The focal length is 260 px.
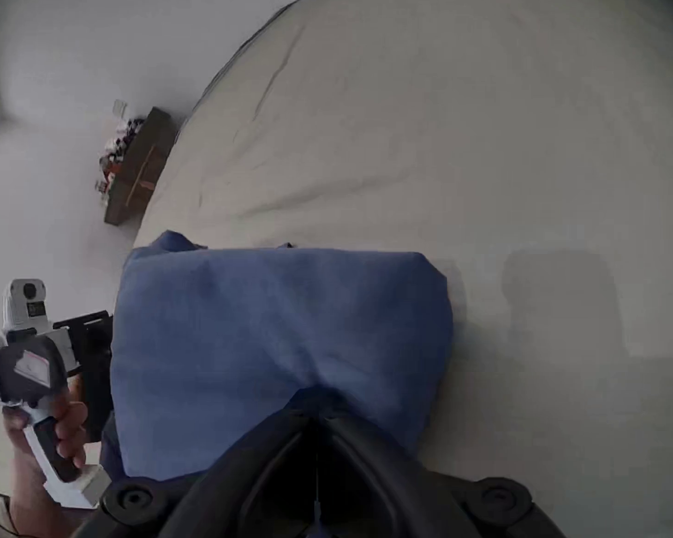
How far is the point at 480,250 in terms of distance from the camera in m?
0.100

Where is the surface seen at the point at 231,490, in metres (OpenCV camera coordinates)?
(-0.024, 0.052, 0.043)

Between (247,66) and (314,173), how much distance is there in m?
0.725

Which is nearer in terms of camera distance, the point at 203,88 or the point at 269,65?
the point at 269,65

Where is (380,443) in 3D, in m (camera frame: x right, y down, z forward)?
(0.013, 0.049, 0.063)

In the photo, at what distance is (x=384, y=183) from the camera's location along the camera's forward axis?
0.474 feet

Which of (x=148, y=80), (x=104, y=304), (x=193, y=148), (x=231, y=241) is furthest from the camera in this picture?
(x=104, y=304)

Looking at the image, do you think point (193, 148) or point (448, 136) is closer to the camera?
point (448, 136)

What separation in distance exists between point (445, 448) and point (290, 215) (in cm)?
17.5

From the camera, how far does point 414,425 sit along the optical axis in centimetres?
8.6

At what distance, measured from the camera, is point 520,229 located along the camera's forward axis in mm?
91

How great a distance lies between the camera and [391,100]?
0.163 meters

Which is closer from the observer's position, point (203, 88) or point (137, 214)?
point (203, 88)

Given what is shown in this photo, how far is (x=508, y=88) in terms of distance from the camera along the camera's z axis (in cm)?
10.7

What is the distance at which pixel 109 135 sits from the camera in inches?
55.33

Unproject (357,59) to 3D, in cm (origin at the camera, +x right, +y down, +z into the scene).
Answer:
(2.5, -21.6, 21.4)

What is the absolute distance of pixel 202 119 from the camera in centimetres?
71.7

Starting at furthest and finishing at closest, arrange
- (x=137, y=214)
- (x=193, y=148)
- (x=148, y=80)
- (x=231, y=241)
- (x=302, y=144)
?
(x=137, y=214), (x=148, y=80), (x=193, y=148), (x=231, y=241), (x=302, y=144)

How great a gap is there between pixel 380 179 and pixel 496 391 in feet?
0.406

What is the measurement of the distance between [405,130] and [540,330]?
132mm

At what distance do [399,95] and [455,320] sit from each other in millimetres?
157

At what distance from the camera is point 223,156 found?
36.9cm

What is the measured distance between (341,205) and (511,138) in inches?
4.15
